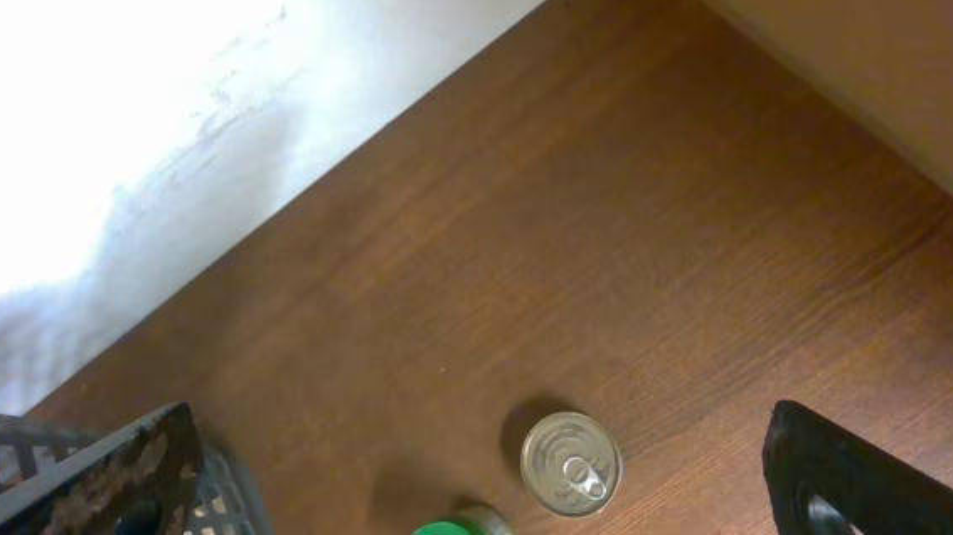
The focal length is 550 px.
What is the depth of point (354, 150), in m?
0.606
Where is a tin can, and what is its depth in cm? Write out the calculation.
Location: (571, 458)
Endpoints: (533, 427), (608, 502)
Size in pixels = √((608 - 533)² + (502 - 427)²) = 106 px
Physical size ≈ 7.5 cm
Distance = focal length × physical size / size in pixels = 550 × 7.5 / 106 = 38.9 cm
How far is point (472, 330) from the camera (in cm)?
50.0
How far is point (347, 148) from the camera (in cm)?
59.8
